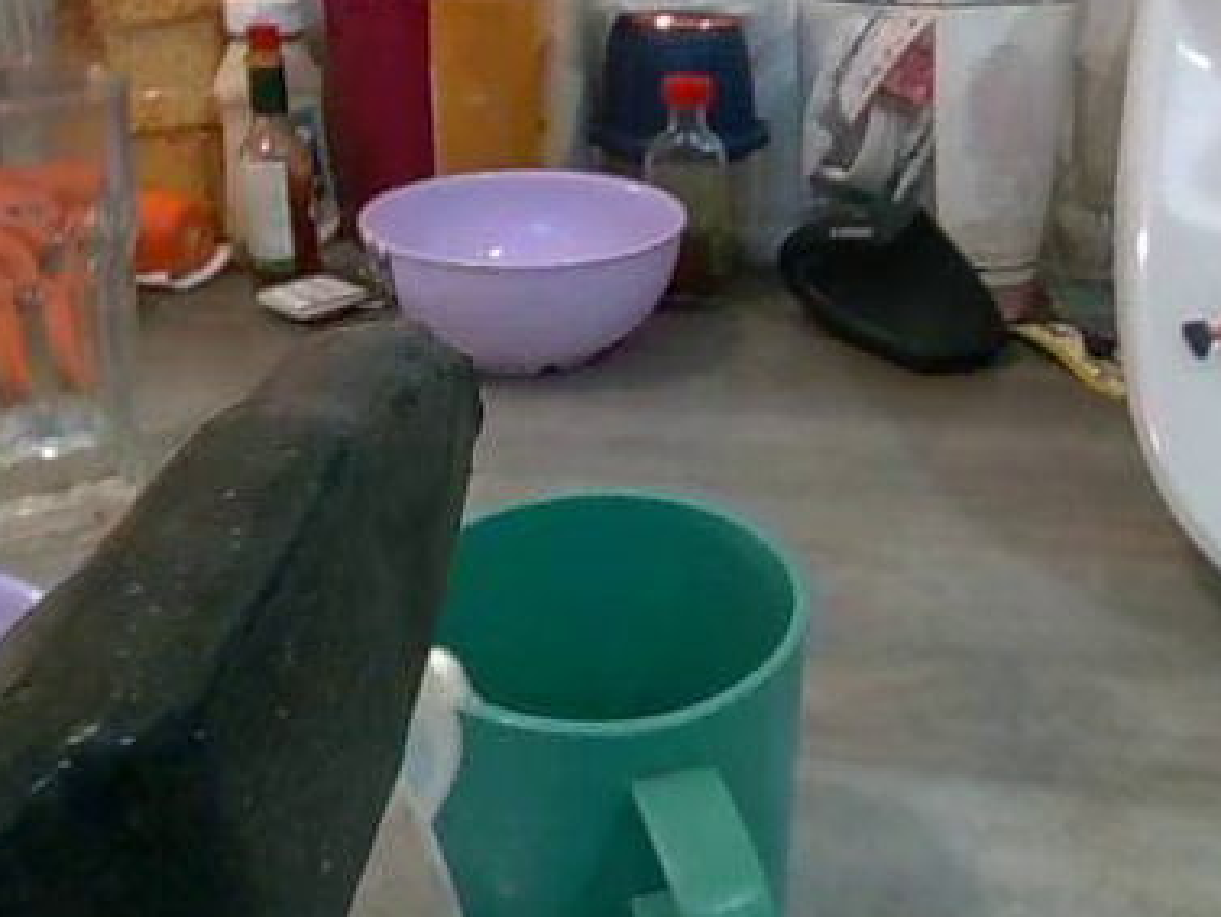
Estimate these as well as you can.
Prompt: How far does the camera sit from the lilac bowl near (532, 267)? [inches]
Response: 20.1 inches.

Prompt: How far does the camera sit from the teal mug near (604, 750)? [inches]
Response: 8.4 inches.

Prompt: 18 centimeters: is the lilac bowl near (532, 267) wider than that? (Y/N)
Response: N.

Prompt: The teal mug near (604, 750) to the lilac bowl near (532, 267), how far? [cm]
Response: 31.5 centimeters.

